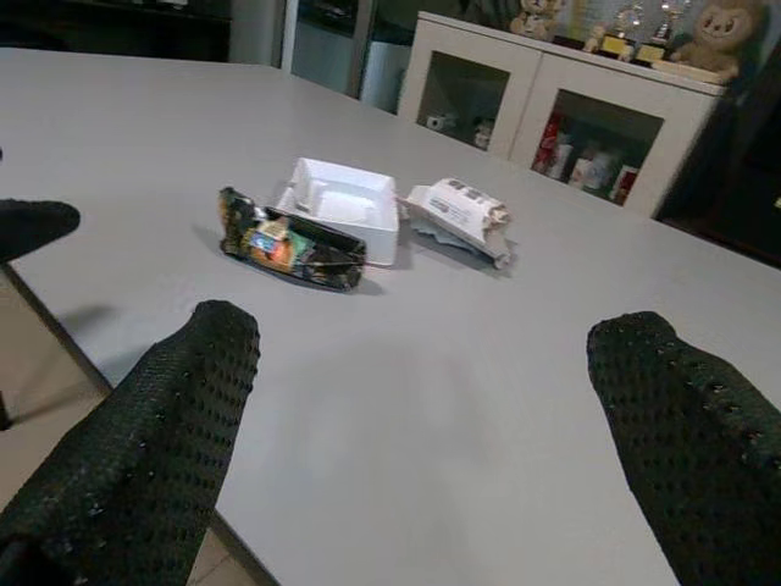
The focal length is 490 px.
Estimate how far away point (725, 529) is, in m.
0.065
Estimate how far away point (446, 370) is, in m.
0.308
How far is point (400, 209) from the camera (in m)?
0.493
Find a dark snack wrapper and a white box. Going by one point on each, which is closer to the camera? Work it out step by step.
Dark snack wrapper: at (270, 238), depth ≈ 35.6 cm
White box: at (350, 200), depth ≈ 51.1 cm
Comparison: 35.6 < 51.1
Closer to the camera: dark snack wrapper
